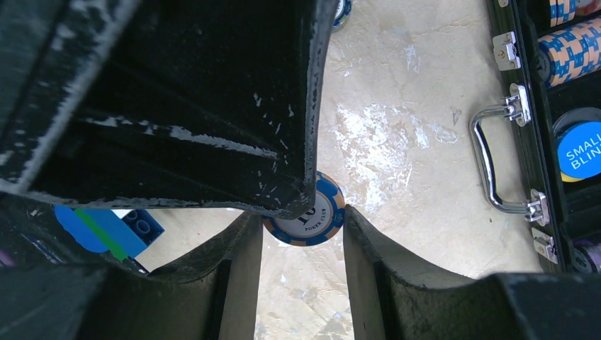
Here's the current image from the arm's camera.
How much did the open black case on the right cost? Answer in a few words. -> Can't tell from the photo.
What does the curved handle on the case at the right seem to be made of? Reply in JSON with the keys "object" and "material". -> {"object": "case handle", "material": "shiny metal"}
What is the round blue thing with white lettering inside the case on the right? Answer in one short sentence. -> It is a small blind button used in poker.
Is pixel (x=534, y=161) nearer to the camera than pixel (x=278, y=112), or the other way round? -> pixel (x=278, y=112)
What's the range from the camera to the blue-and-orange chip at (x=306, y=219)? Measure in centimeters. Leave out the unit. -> 11.9
